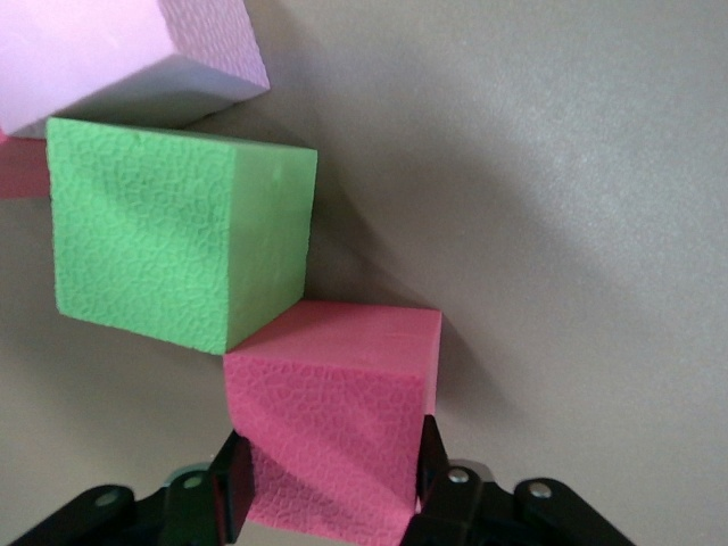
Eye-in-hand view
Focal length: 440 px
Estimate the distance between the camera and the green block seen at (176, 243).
Approx. 4.7 in

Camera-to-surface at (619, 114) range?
Approx. 5.6 in

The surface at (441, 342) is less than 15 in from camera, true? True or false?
True

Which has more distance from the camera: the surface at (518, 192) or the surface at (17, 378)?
The surface at (17, 378)

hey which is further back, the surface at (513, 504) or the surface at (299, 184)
The surface at (299, 184)

